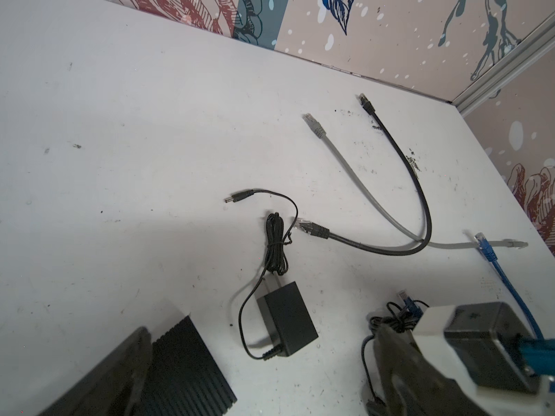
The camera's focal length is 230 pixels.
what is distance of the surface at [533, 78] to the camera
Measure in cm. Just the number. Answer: 58
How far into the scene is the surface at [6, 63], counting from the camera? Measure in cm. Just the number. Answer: 23
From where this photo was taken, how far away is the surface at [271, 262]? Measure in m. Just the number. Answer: 0.24
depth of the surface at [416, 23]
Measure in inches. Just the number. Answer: 20
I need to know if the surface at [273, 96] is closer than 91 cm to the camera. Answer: Yes
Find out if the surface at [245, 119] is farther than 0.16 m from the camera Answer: Yes
